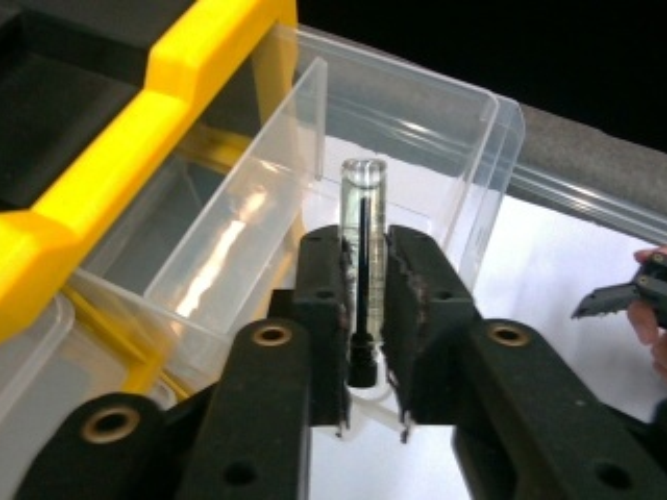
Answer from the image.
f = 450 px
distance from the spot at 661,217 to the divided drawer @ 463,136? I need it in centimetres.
130.4 centimetres

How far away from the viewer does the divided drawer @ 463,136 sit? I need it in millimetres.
179 millimetres

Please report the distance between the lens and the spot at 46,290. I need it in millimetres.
109 millimetres

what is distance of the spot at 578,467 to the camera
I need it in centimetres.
4.9 centimetres

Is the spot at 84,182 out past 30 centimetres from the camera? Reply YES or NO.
NO

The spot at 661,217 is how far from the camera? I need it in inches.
47.3 inches

